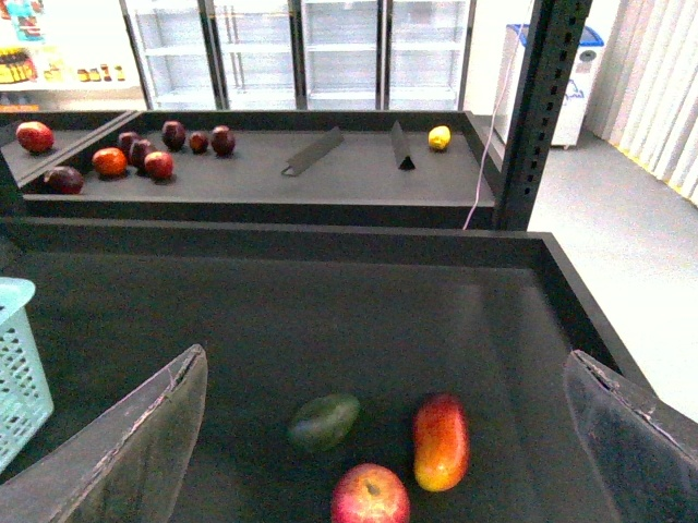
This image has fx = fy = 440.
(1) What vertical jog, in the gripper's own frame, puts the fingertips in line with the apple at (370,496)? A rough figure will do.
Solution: Down: 33cm.
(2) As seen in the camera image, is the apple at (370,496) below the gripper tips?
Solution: Yes.
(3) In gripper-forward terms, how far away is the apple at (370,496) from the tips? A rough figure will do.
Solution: Approx. 17cm.
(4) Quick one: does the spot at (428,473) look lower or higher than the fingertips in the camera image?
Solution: Lower.
